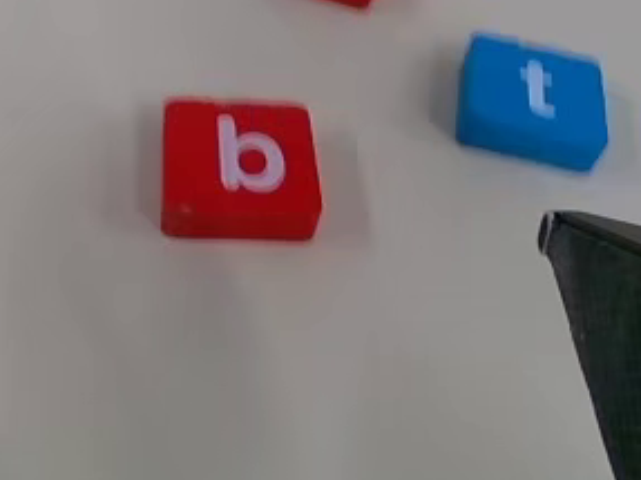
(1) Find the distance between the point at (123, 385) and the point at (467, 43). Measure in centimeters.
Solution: 12.0 cm
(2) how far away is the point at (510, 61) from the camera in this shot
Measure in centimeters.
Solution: 20.2 cm
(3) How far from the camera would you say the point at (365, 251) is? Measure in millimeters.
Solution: 173 mm
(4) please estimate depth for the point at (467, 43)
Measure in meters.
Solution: 0.215 m
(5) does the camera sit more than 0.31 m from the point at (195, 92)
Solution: no
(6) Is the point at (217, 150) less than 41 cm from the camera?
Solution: yes
